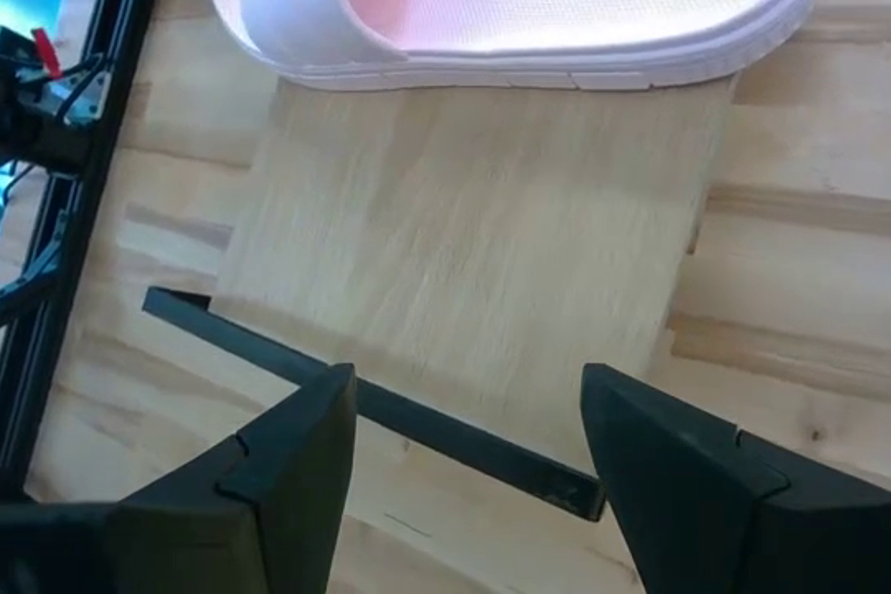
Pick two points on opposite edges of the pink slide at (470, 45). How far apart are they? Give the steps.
Physical size ≈ 20.1 cm
Opposite edges: (243, 45), (777, 45)
Apparent size = 777 - 243 = 534 px
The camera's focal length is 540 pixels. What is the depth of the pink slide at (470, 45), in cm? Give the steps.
Distance from the camera = focal length * physical size / apparent size = 540 * 20.1 / 534 = 20.3 cm
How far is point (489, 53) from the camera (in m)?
0.186
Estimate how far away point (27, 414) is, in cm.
55.5
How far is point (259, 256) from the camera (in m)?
0.249
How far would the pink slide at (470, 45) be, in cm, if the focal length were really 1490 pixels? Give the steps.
Distance from the camera = focal length * physical size / apparent size = 1490 * 20.1 / 534 = 56.1 cm
